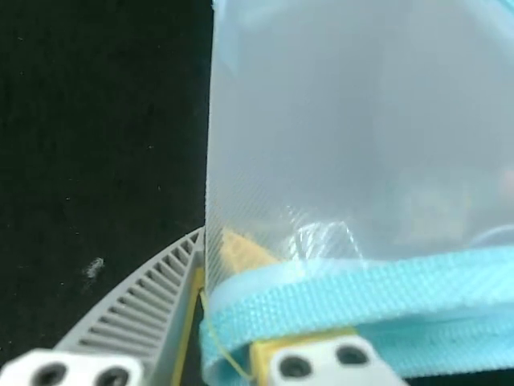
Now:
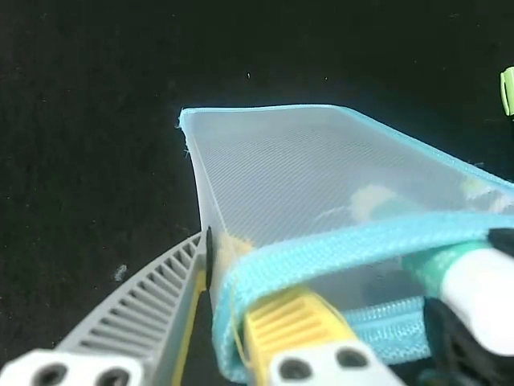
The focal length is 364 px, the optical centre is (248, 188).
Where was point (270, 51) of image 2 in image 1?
out of view
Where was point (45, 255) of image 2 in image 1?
[1, 237]
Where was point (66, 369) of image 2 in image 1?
on the gripper
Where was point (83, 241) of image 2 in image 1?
[52, 224]
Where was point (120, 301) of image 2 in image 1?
on the gripper
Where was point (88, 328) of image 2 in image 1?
on the gripper
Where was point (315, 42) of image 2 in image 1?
out of view
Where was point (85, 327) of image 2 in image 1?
on the gripper
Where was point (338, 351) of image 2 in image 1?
on the gripper
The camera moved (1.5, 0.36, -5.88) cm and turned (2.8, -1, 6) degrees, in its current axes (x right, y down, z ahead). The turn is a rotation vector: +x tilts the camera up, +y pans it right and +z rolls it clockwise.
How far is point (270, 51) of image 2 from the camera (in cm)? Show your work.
Same point in image 1: out of view, so can't triangulate
Depth ≈ 30.9 cm
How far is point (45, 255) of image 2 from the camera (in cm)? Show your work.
Same point in image 1: (1, 237)
Lens distortion: small
Without the rotation = (1, 237) rotated by (-2.8, 1, -6) degrees = (15, 280)
Shift in x = 15 - 45 = -30 px
Pixels from centre = 15 - 248 = -233 px
Depth = (focal length · move right - pixels from centre · move ahead) / shift = (364 · 1.5 - (-233) · (-5.88)) / (-30) = (546 - 1370.04) / (-30) = -824.04 / (-30) = 27.5 cm
